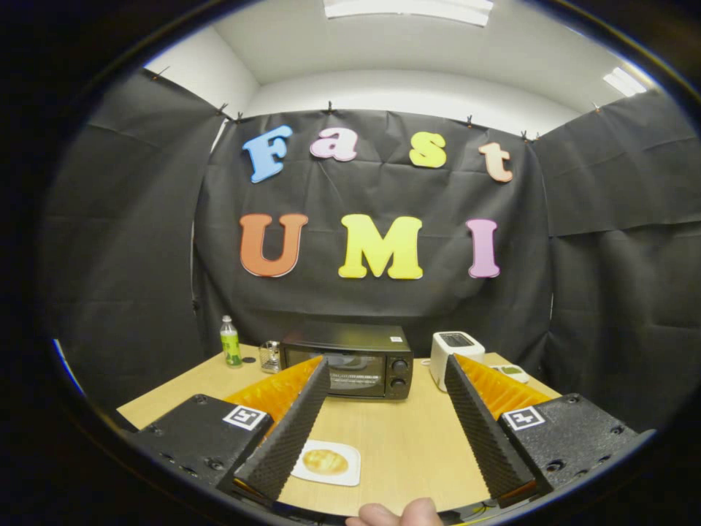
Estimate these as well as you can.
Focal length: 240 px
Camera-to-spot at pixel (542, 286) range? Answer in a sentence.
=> It's 87.4cm away.
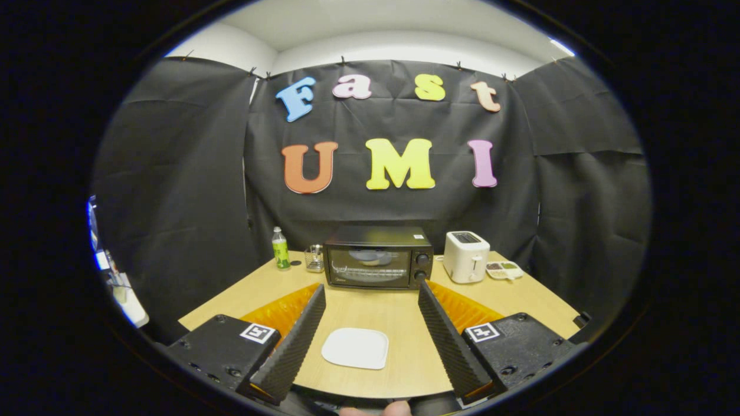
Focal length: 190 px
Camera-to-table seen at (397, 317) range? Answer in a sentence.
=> It's 44.0cm away.
